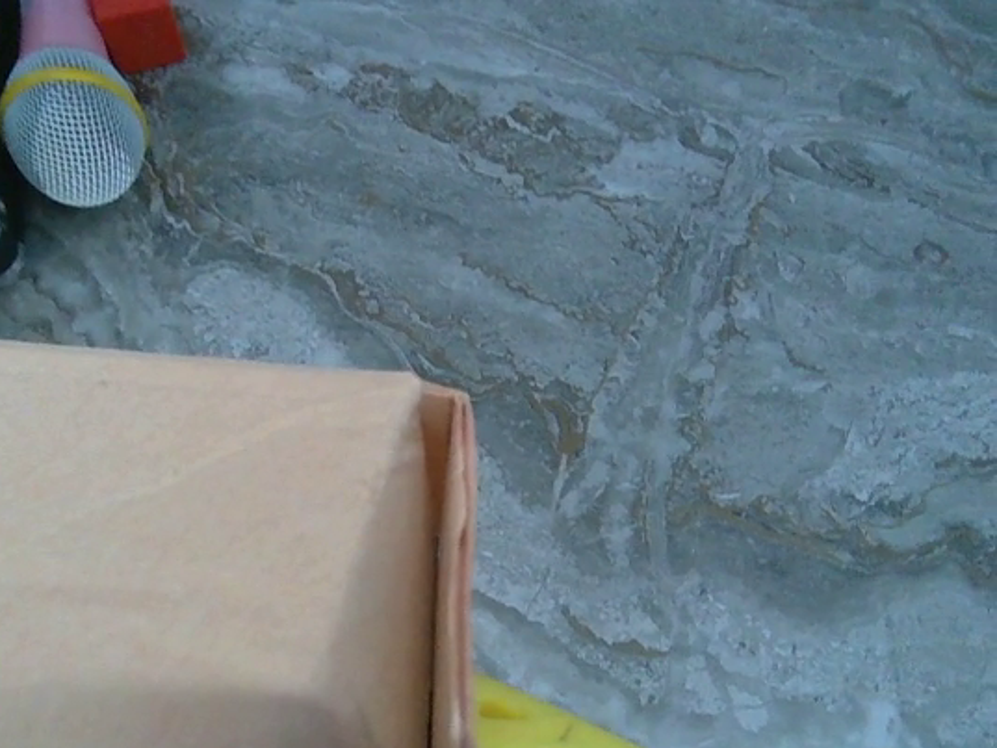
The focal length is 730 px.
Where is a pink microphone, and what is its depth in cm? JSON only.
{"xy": [71, 116], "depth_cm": 25.4}
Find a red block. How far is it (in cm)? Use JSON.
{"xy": [140, 32], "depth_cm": 29.7}
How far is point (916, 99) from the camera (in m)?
0.326
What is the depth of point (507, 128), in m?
0.314
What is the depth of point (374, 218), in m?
0.300
